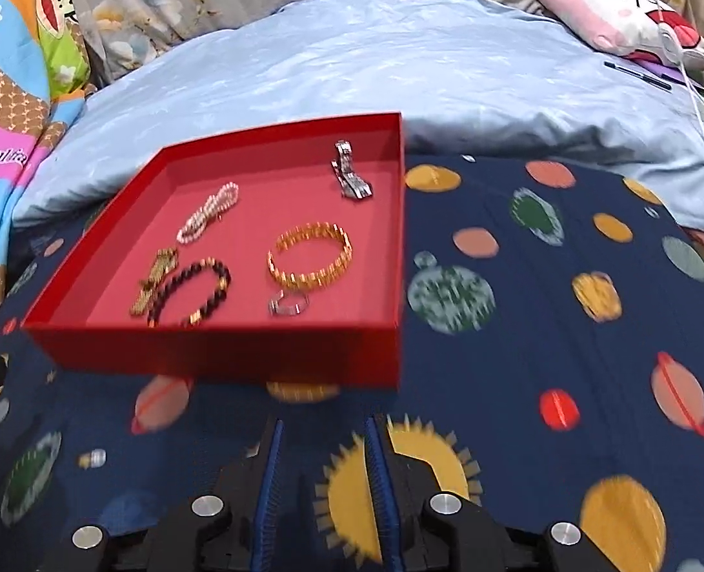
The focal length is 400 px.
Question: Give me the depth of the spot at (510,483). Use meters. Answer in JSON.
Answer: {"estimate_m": 0.149}

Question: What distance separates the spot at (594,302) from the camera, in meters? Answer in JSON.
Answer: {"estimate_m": 0.214}

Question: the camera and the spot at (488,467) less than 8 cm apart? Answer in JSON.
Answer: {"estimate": false}

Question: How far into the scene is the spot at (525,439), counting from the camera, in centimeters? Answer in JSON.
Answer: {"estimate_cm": 16.2}

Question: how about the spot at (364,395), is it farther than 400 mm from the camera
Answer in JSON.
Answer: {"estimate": false}

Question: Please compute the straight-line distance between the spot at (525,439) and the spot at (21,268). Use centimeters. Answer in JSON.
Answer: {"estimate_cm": 64.1}

